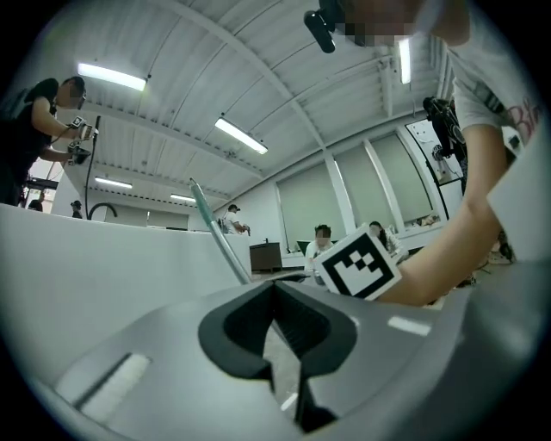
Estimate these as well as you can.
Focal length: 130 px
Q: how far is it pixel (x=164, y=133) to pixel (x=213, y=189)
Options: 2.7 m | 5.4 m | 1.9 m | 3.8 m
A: 2.7 m
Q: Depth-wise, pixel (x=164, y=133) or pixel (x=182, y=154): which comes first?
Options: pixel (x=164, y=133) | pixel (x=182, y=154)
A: pixel (x=164, y=133)
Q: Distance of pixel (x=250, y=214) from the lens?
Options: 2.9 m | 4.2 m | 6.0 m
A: 4.2 m
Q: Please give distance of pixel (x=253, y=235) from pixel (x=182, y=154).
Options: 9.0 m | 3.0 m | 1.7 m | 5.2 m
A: 3.0 m
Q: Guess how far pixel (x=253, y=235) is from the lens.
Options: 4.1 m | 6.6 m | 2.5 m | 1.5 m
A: 4.1 m
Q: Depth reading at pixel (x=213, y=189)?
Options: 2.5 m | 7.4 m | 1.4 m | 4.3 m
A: 4.3 m
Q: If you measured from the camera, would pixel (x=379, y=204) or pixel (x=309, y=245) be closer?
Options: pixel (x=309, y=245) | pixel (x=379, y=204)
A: pixel (x=309, y=245)
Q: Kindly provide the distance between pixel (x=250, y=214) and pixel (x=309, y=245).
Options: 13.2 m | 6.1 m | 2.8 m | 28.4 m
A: 2.8 m
